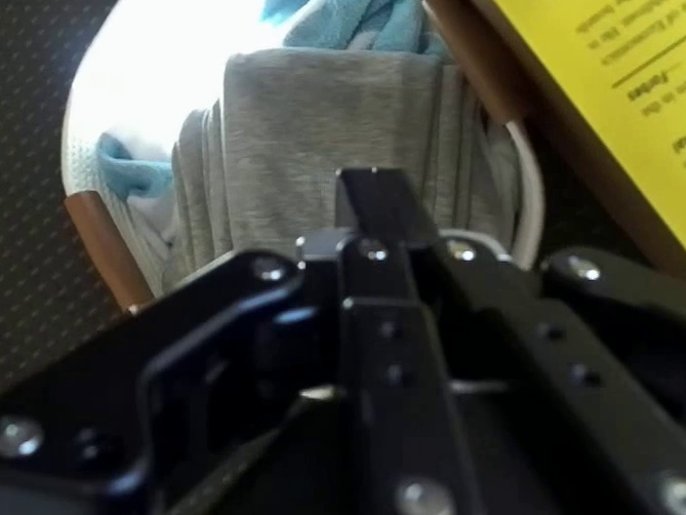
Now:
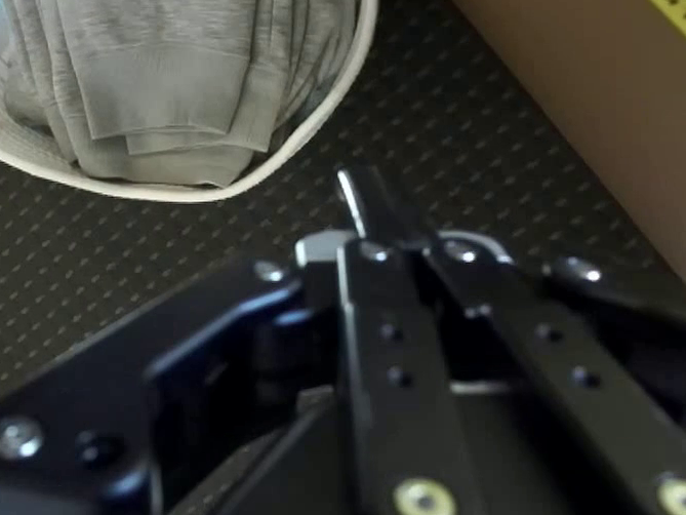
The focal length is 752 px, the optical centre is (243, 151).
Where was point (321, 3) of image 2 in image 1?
[482, 213]
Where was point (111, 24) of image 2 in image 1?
[275, 218]
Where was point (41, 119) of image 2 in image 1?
hidden
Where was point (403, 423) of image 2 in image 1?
on the gripper
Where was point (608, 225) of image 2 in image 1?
out of view
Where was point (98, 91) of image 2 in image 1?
hidden
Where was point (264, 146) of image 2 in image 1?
hidden
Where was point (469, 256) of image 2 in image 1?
on the gripper
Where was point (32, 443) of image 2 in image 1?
on the gripper
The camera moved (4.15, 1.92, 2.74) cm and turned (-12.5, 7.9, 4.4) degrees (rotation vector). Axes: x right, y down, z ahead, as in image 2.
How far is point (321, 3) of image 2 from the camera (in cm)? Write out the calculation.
Match in image 1: (482, 213)
Lens distortion: small
Corrected for the turn = (482, 213) rotated by (12.5, -7.9, -4.4) degrees = (371, 35)
Shift in x = 371 - 321 = 50 px
Pixels from centre = 371 - 243 = 128 px
Depth = (focal length * move right - pixels from centre * move ahead) / shift = (752 * 4.15 - 128 * 2.74) / 50 = (3120.8 - 350.72) / 50 = 2770.08 / 50 = 55.4 cm
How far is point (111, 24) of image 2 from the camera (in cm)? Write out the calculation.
Match in image 1: (275, 218)
Lens distortion: small
Corrected for the turn = (275, 218) rotated by (12.5, -7.9, -4.4) degrees = (169, 54)
Shift in x = 169 - 111 = 58 px
Pixels from centre = 169 - 243 = -74 px
Depth = (focal length * move right - pixels from centre * move ahead) / shift = (752 * 4.15 - (-74) * 2.74) / 58 = (3120.8 - (-202.76)) / 58 = 3323.56 / 58 = 57.3 cm
